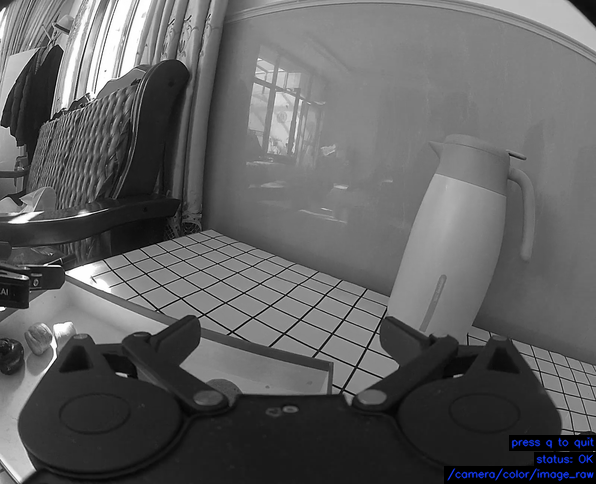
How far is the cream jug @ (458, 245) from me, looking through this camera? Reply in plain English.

In camera coordinates, the cream jug @ (458, 245) has a depth of 27.7 cm.

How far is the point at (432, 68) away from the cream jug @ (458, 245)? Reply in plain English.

Straight-line distance, the point at (432, 68) to the cream jug @ (458, 245): 30.6 cm.

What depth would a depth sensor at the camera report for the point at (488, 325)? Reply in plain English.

Seen from the camera, the point at (488, 325) lies at a depth of 38.3 cm.

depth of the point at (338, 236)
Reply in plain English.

In camera coordinates, the point at (338, 236) has a depth of 50.3 cm.

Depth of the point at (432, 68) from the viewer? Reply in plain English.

The point at (432, 68) appears at a camera distance of 34.0 cm.

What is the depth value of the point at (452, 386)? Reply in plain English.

The z-distance from the camera to the point at (452, 386) is 5.6 cm.

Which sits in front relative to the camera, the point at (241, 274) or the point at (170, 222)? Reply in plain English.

Of the two, the point at (241, 274) and the point at (170, 222), the one nearest the camera is the point at (241, 274).

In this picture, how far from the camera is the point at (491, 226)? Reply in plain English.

In this image, the depth of the point at (491, 226) is roughly 26.3 cm.

